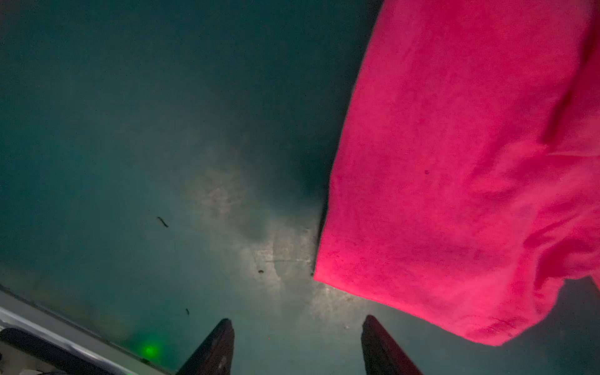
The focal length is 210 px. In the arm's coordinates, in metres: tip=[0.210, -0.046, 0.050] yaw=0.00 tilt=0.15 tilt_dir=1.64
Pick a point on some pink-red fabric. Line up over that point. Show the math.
Pink-red fabric: pixel (463, 222)
Where the gripper would land: (295, 257)
Error right in the picture ≈ 0.096 m
Error up in the picture ≈ 0.029 m
Picture right, in the arm's axes = (cos(yaw), sin(yaw)) = (cos(0.00), sin(0.00)) = (1.000, 0.000)
Picture up, in the arm's axes = (-sin(yaw), cos(yaw)) = (0.000, 1.000)
Move = error right × picture right + error up × picture up = 0.096 × (1.000, 0.000) + 0.029 × (0.000, 1.000) = (0.096, 0.029) m
New position = tip + move = (0.210, -0.046) + (0.096, 0.029) = (0.306, -0.017) m
Distance to move = √(0.096² + 0.029²) = 0.100 m
Lined up already (within 0.02 m)? 0.100 ≥ 0.02, so no
